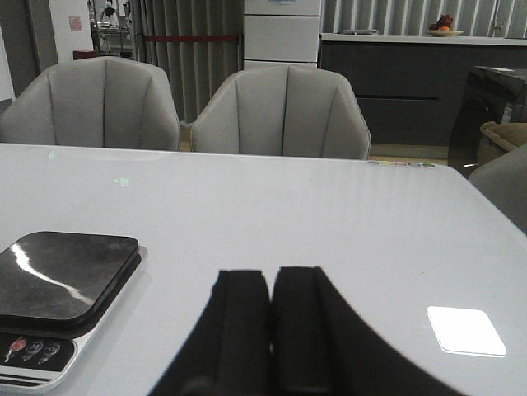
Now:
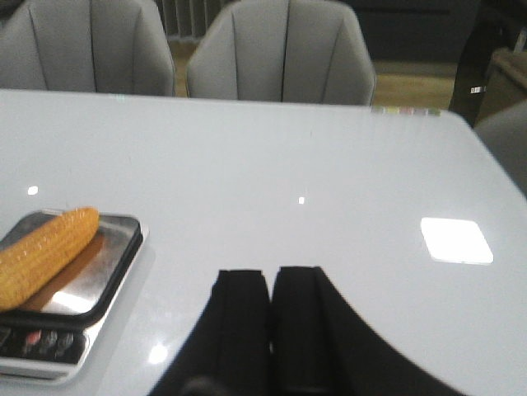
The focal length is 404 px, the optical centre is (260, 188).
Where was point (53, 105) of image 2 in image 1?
[61, 154]
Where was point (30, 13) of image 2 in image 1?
[48, 79]
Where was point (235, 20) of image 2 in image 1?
[238, 86]
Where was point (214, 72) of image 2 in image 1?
[217, 132]
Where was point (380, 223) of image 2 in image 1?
[382, 254]
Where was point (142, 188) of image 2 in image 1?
[142, 221]
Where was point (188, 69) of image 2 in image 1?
[193, 131]
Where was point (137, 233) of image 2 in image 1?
[135, 253]
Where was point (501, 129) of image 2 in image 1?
[495, 175]
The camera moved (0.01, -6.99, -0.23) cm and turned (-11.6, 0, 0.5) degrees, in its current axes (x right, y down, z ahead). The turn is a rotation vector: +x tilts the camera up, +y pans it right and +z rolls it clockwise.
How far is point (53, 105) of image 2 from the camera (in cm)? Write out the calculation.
Same point in image 1: (61, 154)
Lens distortion: small
Without the rotation = (61, 154) rotated by (11.6, 0, -0.5) degrees = (53, 71)
Shift in y = 71 − 105 = -34 px
Pixels from centre = 71 − 188 = -117 px
Depth = (focal length × move down − pixels from centre × move ahead) ÷ shift = (404 × (-6.99) − (-117) × (-0.23)) ÷ (-34) = (-2823.96 − 26.91) ÷ (-34) = -2850.87 ÷ (-34) = 83.8 cm
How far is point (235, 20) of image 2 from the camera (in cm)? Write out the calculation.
Same point in image 1: (238, 86)
Lens distortion: small
Without the rotation = (238, 86) rotated by (11.6, 0, -0.5) degrees = (235, -7)
Shift in y = -7 − 20 = -27 px
Pixels from centre = -7 − 188 = -195 px
Depth = (focal length × move down − pixels from centre × move ahead) ÷ shift = (404 × (-6.99) − (-195) × (-0.23)) ÷ (-27) = (-2823.96 − 44.85) ÷ (-27) = -2868.81 ÷ (-27) = 106.3 cm
